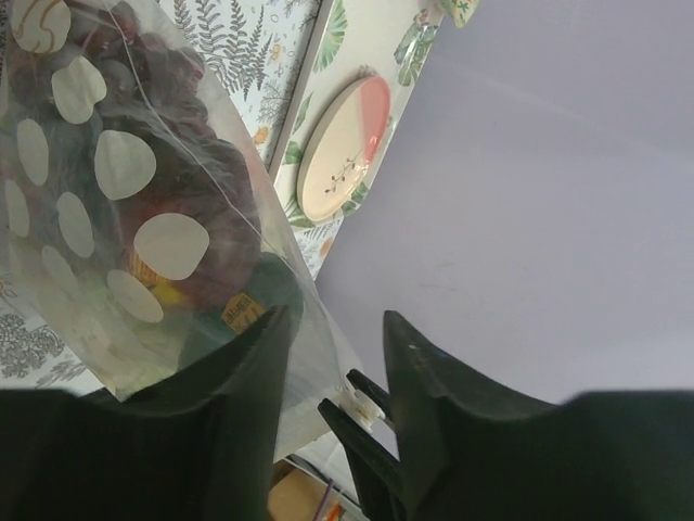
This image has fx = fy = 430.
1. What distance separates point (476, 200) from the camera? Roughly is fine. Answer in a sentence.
Looking through the camera, point (476, 200) is about 0.72 metres away.
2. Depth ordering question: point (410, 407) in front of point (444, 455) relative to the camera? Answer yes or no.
No
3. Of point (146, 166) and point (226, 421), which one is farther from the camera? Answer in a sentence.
Comparing how far point (226, 421) and point (146, 166) are from the camera, the farther is point (146, 166).
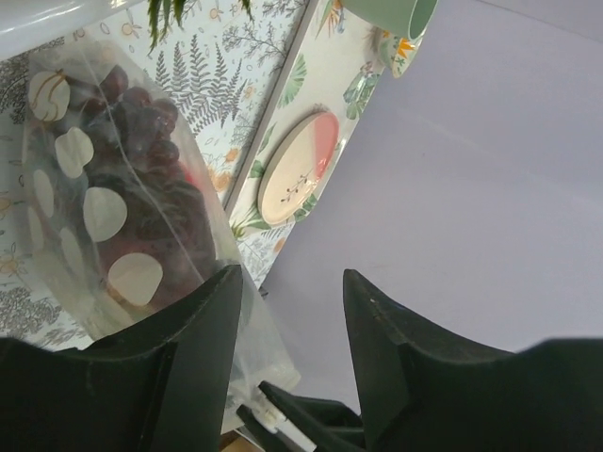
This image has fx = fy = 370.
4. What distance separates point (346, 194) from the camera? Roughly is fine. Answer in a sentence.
Looking through the camera, point (346, 194) is about 0.80 metres away.
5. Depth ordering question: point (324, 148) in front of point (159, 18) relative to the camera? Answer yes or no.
No
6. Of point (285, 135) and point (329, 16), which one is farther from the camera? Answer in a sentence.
Comparing how far point (329, 16) and point (285, 135) are from the camera, the farther is point (285, 135).
